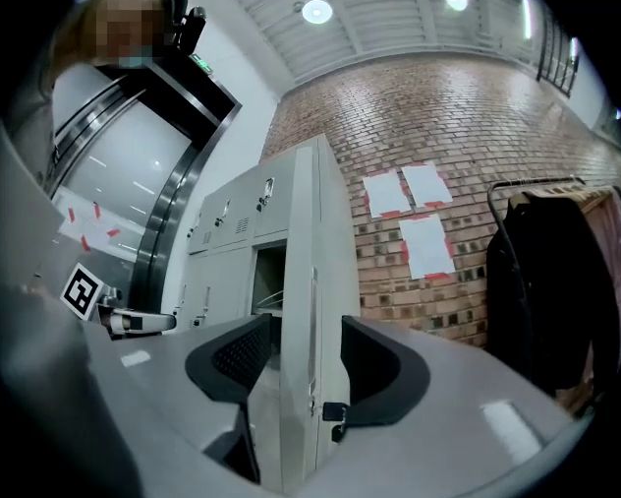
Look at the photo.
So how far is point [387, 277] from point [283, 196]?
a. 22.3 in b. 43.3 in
a
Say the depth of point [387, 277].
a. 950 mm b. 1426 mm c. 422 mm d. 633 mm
d
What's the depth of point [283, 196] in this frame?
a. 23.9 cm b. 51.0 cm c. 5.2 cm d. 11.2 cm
b
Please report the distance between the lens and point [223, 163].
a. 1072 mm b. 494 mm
a
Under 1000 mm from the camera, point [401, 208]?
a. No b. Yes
b
